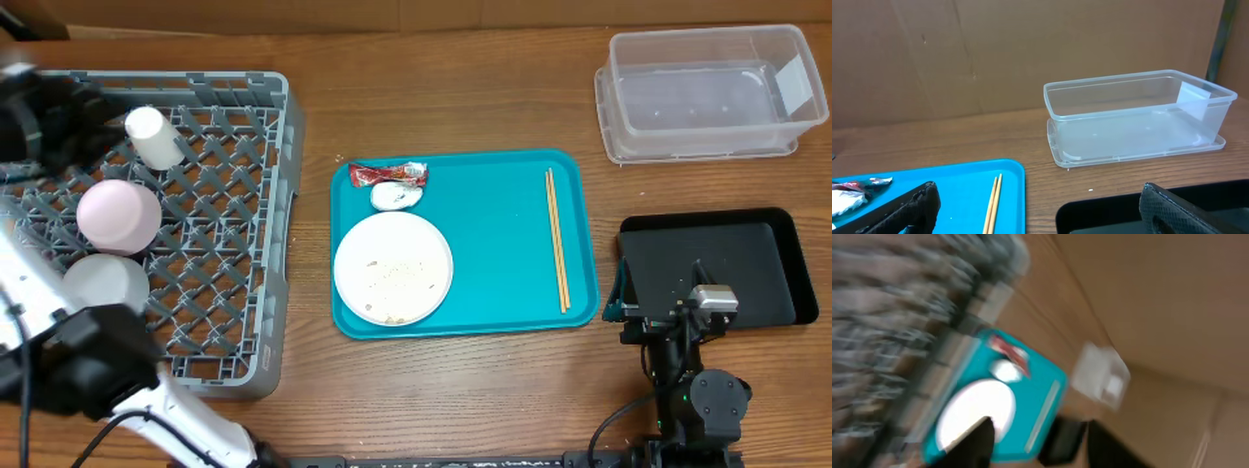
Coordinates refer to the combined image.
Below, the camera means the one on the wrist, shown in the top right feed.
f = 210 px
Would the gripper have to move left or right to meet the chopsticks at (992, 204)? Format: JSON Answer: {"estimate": "left"}
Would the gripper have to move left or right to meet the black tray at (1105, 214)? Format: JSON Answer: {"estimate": "right"}
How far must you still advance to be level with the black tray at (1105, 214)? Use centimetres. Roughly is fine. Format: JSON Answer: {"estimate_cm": 12}
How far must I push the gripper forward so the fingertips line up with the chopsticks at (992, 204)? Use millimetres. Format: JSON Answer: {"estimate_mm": 162}
